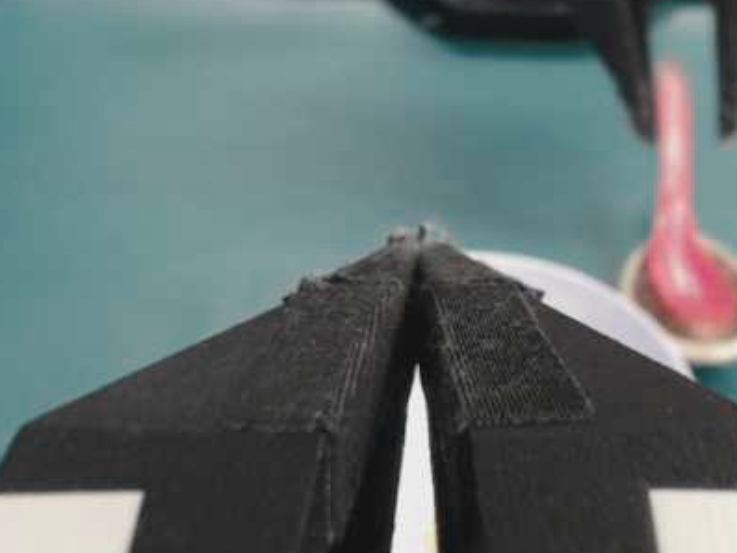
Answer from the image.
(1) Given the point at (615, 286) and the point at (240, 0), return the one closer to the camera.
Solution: point at (615, 286)
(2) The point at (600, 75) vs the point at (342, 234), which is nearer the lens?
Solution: point at (342, 234)
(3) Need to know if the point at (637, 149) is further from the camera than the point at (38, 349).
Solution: Yes.
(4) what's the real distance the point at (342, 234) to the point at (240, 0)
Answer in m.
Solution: 0.221
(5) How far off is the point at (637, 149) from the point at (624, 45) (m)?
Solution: 0.119
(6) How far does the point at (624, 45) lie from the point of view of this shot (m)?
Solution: 0.437
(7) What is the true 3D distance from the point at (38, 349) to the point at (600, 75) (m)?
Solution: 0.311
